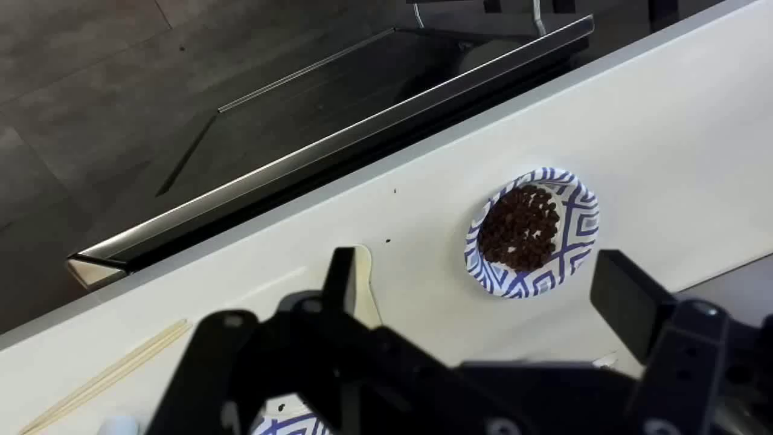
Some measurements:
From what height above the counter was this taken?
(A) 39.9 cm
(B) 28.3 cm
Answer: A
